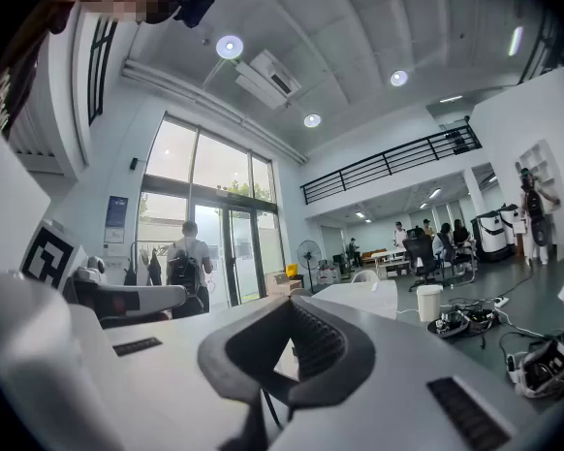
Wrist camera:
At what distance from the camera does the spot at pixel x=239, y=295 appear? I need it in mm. Around 2898 millimeters
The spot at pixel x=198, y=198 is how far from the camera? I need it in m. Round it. Around 2.75 meters
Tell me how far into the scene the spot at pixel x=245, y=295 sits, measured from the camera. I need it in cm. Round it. Around 299 centimeters
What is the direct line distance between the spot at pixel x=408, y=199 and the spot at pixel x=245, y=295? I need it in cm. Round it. Around 586 centimeters
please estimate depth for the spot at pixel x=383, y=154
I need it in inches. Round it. Around 135 inches
